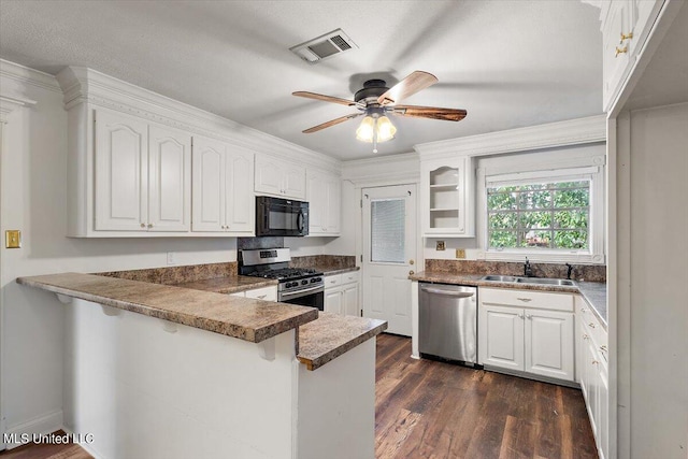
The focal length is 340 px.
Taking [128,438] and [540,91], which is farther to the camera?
[540,91]

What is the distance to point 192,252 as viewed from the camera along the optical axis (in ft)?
10.4

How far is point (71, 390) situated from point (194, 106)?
7.25ft

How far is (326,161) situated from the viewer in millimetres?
4523

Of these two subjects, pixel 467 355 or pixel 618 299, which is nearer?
pixel 618 299

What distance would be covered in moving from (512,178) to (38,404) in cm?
443

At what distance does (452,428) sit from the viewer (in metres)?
2.29

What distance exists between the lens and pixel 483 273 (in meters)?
3.77

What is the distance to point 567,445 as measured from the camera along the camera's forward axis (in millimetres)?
2104

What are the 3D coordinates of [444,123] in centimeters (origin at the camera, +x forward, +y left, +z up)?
(316, -94, 100)

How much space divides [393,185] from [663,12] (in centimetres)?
362

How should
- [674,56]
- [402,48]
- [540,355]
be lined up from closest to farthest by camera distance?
[674,56] < [402,48] < [540,355]

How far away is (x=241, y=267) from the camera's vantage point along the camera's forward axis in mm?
3600

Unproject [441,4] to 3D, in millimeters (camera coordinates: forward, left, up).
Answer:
(1545, -447, 1033)

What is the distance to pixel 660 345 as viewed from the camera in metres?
1.46

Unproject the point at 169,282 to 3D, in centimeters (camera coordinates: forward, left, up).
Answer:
(292, 152, -46)

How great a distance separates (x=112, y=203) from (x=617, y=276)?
2961 millimetres

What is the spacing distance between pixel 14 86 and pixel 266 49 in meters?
1.63

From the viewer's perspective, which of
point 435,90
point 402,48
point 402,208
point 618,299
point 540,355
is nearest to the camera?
point 618,299

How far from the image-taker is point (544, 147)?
11.0ft

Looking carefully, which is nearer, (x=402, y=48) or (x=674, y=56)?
(x=674, y=56)

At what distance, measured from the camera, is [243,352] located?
1213 millimetres

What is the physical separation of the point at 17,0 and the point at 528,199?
4130 mm
